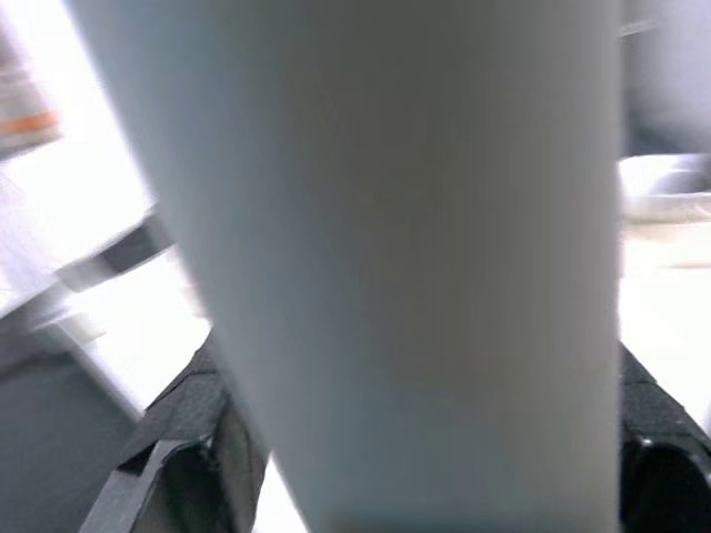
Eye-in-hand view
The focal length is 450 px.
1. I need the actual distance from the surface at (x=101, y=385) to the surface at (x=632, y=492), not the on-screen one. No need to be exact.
Approx. 32 cm.
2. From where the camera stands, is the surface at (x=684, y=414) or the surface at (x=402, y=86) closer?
The surface at (x=402, y=86).
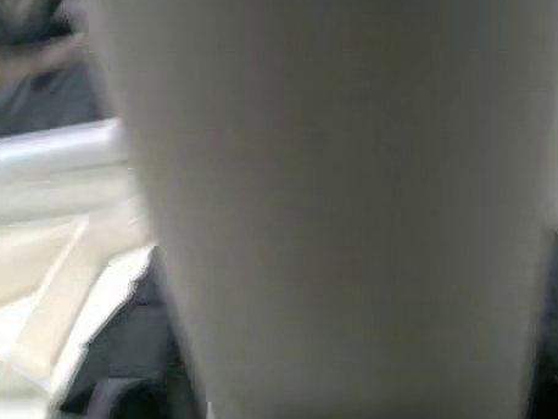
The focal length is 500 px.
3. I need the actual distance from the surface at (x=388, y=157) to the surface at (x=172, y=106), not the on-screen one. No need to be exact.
Approx. 2 cm.
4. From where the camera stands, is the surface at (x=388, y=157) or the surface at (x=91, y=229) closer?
The surface at (x=388, y=157).
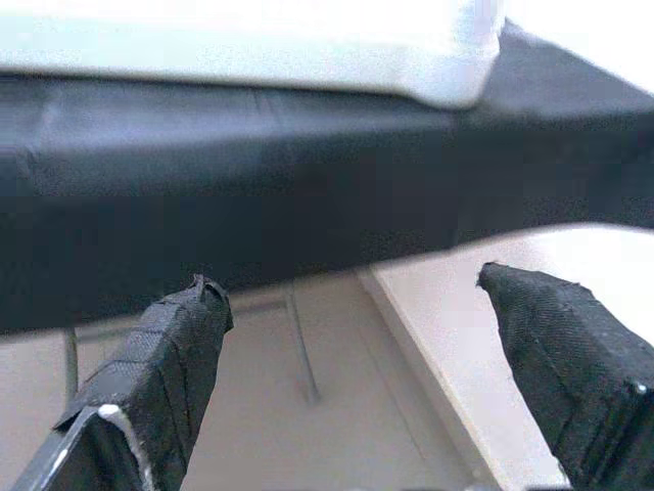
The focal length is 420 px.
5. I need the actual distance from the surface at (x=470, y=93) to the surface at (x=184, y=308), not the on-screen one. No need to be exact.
Approx. 23 cm.
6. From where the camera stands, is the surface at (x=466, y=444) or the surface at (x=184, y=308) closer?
The surface at (x=184, y=308).
